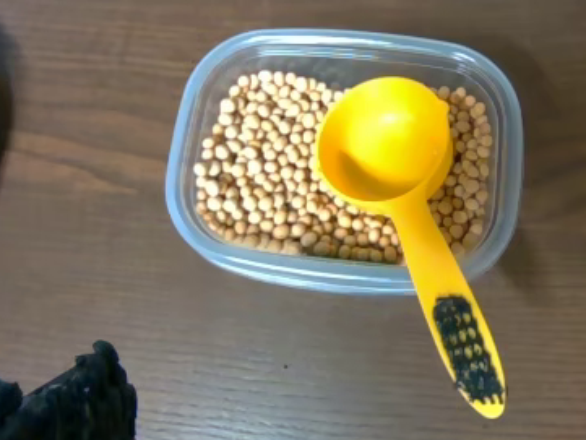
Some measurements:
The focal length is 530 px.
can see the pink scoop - No.
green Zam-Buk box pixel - Green Zam-Buk box not visible.
